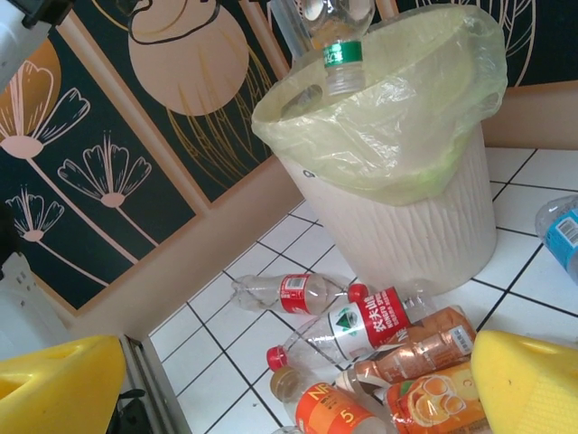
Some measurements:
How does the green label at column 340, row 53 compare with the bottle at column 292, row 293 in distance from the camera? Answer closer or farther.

closer

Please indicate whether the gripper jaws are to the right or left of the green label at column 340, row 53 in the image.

left

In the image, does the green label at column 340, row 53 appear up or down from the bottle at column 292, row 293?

up

